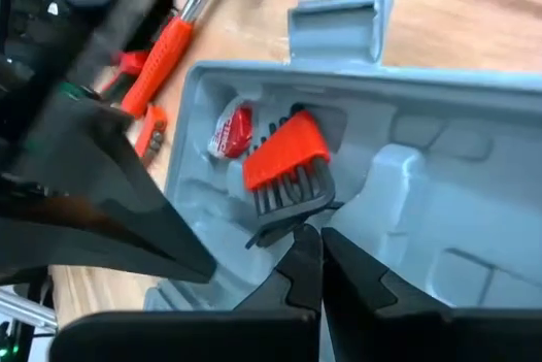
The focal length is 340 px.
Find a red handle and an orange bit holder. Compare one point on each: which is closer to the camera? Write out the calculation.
Red handle: at (171, 44), depth ≈ 23.5 cm
Orange bit holder: at (288, 151), depth ≈ 12.2 cm
Compare the depths: 12.2 < 23.5
Closer to the camera: orange bit holder
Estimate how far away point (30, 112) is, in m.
0.112
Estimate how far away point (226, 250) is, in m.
0.154
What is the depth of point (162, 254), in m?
0.132
